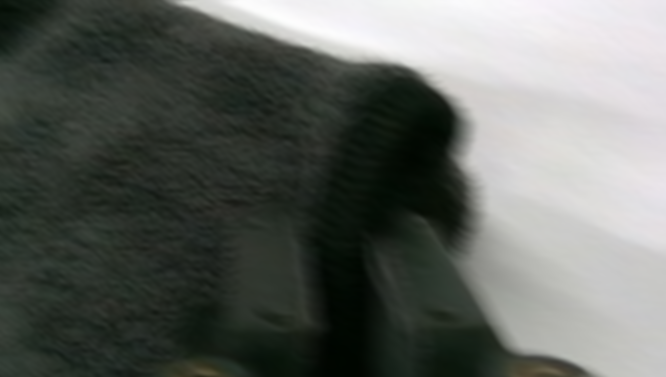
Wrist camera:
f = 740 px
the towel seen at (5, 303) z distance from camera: 11 centimeters
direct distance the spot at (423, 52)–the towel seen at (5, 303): 9 centimeters
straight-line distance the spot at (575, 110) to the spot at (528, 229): 2 centimeters
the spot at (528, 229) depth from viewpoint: 12 centimeters
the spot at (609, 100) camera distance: 13 centimeters
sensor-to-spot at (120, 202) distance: 11 centimeters
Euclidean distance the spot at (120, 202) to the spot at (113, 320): 2 centimeters
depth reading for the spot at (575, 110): 13 centimeters
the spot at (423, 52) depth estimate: 14 centimeters
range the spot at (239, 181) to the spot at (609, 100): 6 centimeters
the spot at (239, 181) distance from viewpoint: 11 centimeters
